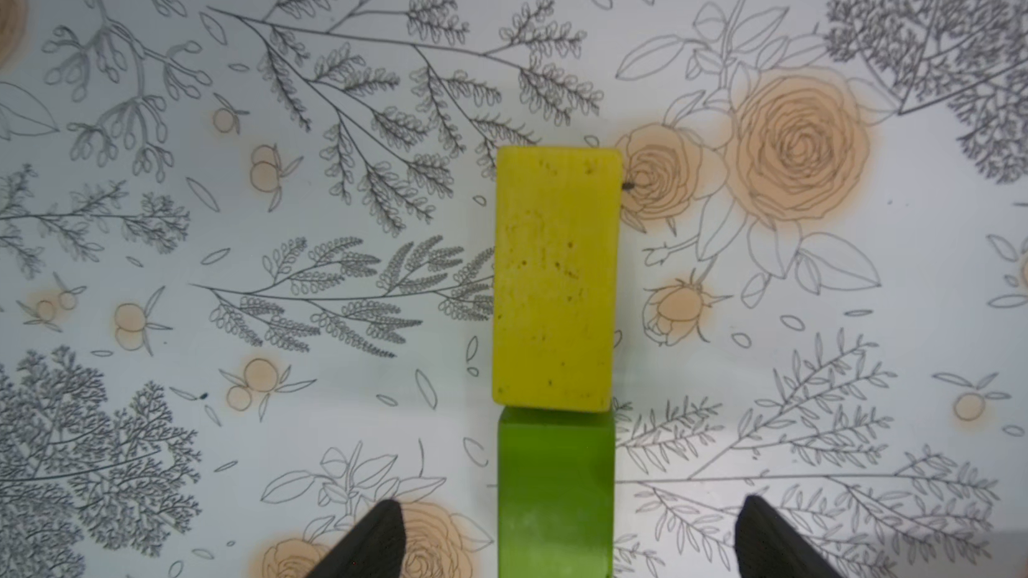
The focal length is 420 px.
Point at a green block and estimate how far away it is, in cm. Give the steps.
Pixel: (555, 447)
Endpoints: (498, 531), (612, 531)
Apparent span = 612 - 498 = 114 px
Real span ≈ 2.9 cm
Distance = focal length * real span / apparent span = 420 * 2.9 / 114 = 10.7 cm
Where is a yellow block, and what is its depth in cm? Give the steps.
Pixel: (555, 185)
Endpoints: (494, 277), (615, 281)
Apparent span = sqrt((615 - 494)^2 + (281 - 277)^2) = 121 px
Real span ≈ 2.9 cm
Distance = focal length * real span / apparent span = 420 * 2.9 / 121 = 10.1 cm
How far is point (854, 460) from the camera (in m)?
0.128
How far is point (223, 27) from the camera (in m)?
0.129
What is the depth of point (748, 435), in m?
0.130
